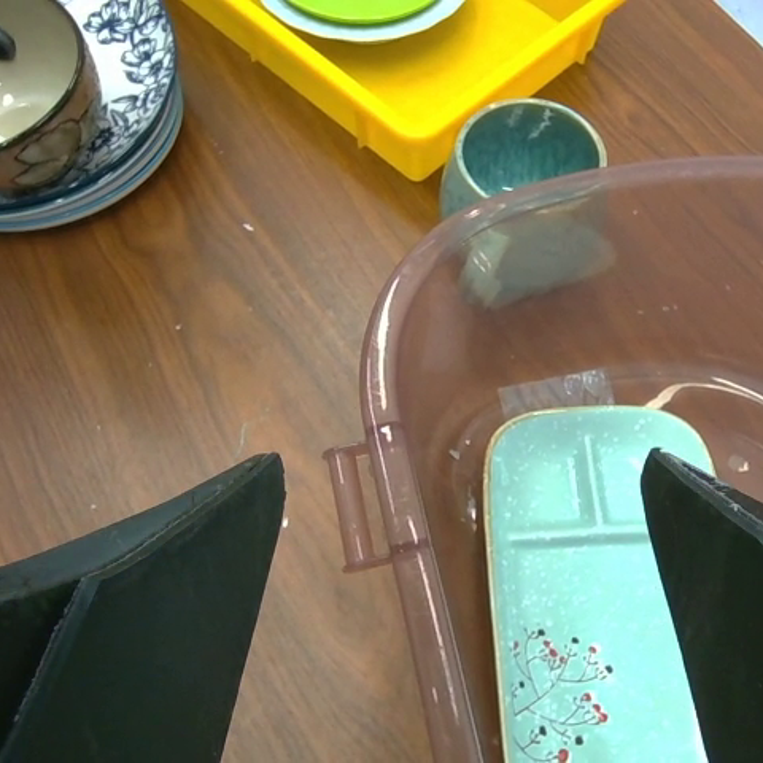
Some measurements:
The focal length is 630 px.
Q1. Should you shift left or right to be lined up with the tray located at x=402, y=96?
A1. left

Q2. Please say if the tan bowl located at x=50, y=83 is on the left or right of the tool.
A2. left

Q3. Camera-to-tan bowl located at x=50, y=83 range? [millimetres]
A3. ~375 mm

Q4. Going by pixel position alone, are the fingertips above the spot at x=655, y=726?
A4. yes

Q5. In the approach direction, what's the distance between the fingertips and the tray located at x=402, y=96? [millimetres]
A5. ~415 mm

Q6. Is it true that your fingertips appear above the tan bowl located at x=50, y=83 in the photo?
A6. no

